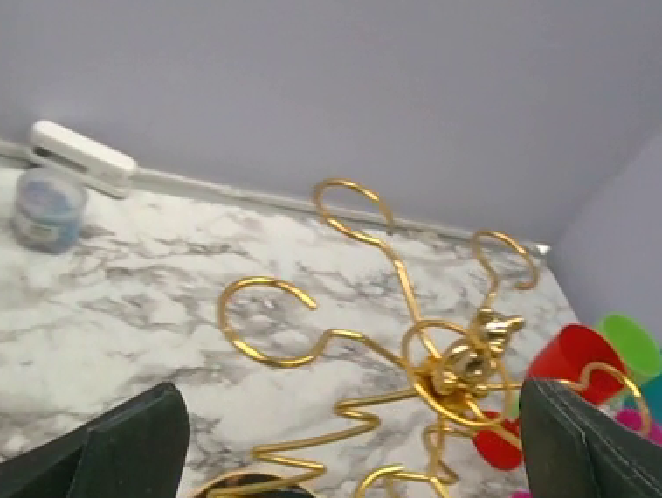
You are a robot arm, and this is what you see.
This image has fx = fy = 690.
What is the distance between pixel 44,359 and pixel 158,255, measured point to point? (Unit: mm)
approx. 170 mm
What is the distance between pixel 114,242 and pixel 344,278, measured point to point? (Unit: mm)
approx. 264 mm
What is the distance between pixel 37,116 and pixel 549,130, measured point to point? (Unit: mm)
approx. 618 mm
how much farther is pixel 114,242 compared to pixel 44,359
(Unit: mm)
approx. 123 mm
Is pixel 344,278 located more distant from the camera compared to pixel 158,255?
yep
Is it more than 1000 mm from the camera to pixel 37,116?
nope
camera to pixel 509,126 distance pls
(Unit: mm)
approx. 894 mm
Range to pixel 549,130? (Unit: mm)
approx. 915 mm
